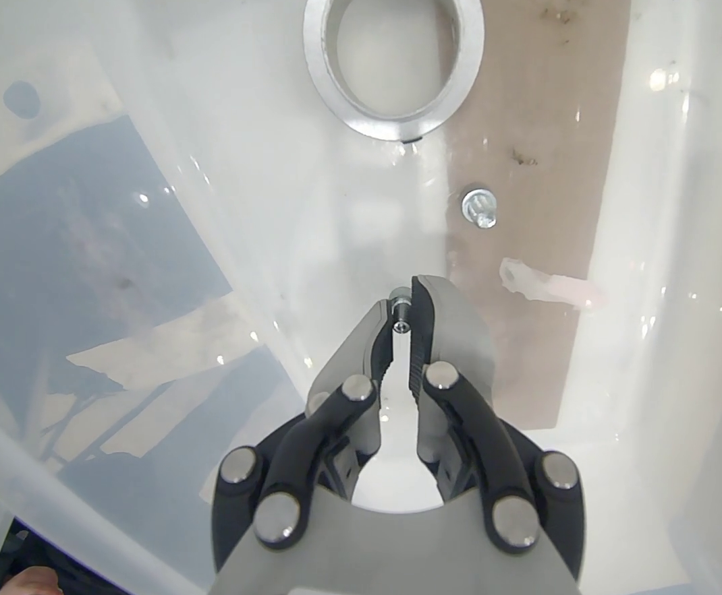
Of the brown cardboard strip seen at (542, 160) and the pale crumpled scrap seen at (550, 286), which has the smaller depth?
The brown cardboard strip is the nearer one.

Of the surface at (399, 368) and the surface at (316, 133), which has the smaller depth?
The surface at (316, 133) is the nearer one.

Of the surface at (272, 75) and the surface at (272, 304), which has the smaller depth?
The surface at (272, 75) is the nearer one.

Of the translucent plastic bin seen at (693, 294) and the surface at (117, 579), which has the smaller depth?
The surface at (117, 579) is the nearer one.

